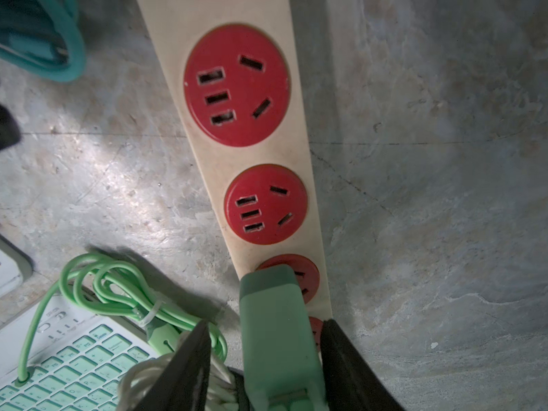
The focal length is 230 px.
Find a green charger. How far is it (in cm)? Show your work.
Pixel: (278, 338)
Endpoints: (242, 345), (313, 337)
Apparent size = √((313 - 242)² + (345 - 337)²) = 71 px
True size ≈ 2.5 cm
Depth = focal length · true size / apparent size = 230 · 2.5 / 71 = 8.1 cm
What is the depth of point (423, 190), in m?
0.142
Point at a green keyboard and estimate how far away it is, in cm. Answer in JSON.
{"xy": [75, 369], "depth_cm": 17.5}
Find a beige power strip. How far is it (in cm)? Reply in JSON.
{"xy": [256, 154], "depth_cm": 8.8}
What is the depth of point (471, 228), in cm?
15.8
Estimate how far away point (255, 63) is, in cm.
7.8
